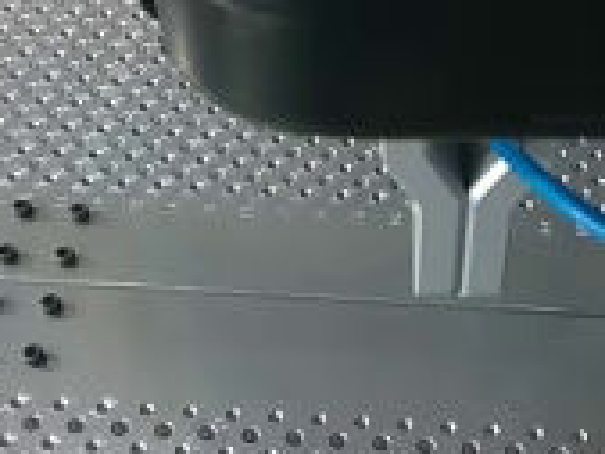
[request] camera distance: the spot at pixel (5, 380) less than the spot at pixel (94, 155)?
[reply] yes
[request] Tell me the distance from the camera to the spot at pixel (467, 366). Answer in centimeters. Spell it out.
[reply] fifty-two centimetres
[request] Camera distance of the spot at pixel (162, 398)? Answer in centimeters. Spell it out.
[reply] fifty-one centimetres
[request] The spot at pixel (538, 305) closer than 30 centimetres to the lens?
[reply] no
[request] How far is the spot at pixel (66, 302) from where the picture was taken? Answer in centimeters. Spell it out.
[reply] fifty-five centimetres
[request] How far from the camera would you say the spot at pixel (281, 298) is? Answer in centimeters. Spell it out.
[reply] fifty-five centimetres
